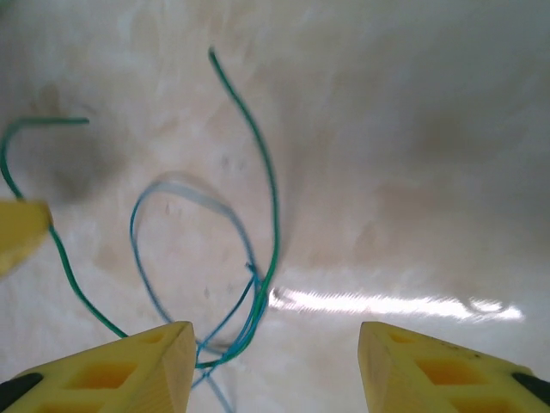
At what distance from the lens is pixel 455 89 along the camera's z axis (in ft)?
0.401

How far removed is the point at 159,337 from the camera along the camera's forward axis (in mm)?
80

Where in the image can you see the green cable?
(271,189)

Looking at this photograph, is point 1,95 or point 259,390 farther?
point 1,95

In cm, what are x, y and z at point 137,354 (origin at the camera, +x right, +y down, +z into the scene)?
(-3.0, 3.1, 7.2)

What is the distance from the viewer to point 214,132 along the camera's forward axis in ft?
0.573

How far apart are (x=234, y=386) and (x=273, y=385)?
29mm

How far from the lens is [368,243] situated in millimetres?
148

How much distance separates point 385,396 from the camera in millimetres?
73

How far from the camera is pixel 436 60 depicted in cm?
12.3

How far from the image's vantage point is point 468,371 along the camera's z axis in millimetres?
67

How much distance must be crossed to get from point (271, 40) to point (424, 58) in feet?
0.218

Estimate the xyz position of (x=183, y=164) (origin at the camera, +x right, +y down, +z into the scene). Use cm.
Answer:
(-5.1, -2.5, 18.8)

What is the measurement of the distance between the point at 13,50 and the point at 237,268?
0.756ft

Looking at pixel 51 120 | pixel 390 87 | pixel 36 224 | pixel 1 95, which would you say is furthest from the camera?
pixel 1 95

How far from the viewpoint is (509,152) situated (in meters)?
0.118

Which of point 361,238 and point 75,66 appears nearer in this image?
point 361,238

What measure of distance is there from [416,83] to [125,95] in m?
0.160
